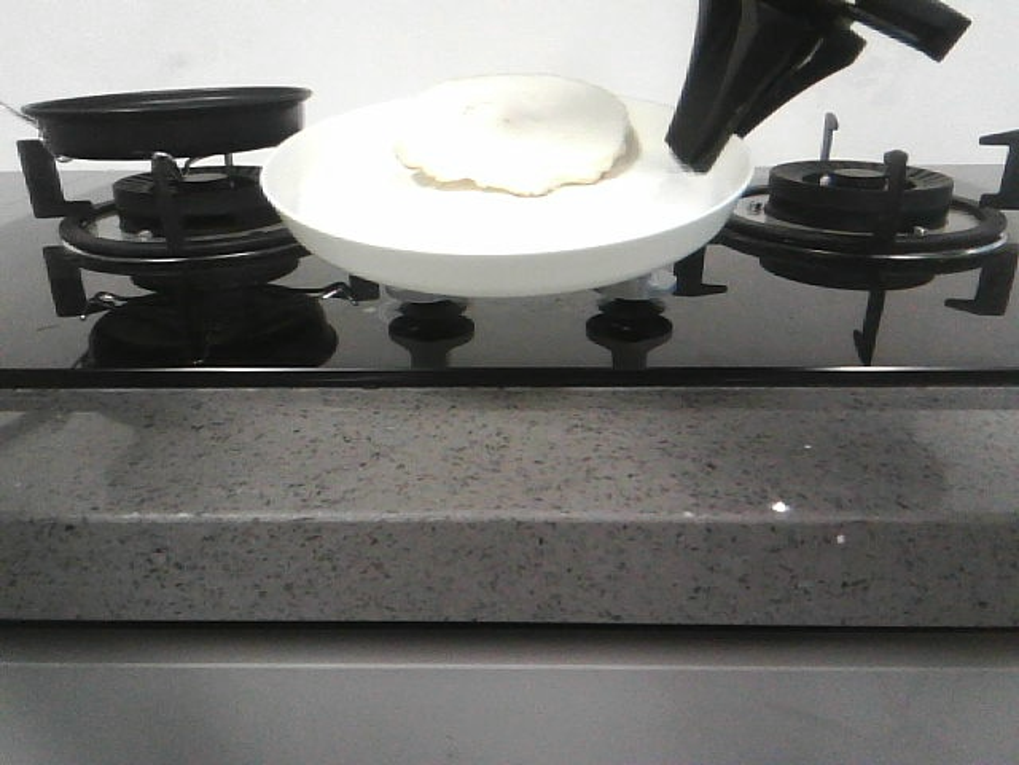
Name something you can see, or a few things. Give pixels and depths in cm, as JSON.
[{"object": "white round plate", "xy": [347, 164], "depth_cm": 34.7}, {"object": "fried egg", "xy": [502, 129], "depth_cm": 33.0}, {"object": "black glass gas cooktop", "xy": [195, 270], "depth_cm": 45.0}]
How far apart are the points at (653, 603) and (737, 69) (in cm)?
19.6
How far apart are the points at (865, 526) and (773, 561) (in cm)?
2.8
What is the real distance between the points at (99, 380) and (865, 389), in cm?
30.4
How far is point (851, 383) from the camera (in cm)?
30.8
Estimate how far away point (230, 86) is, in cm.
76.4
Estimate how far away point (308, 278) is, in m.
0.831
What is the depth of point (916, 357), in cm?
85.2
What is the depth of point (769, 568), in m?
0.236
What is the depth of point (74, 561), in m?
0.239
